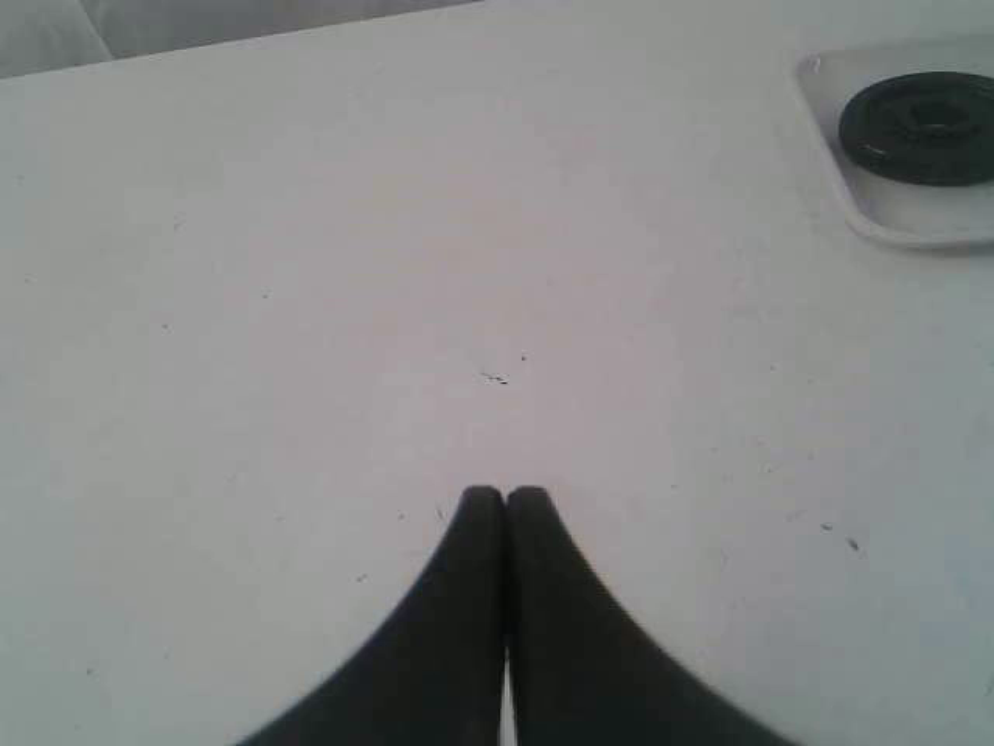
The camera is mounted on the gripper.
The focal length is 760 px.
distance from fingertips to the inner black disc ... 376 millimetres.
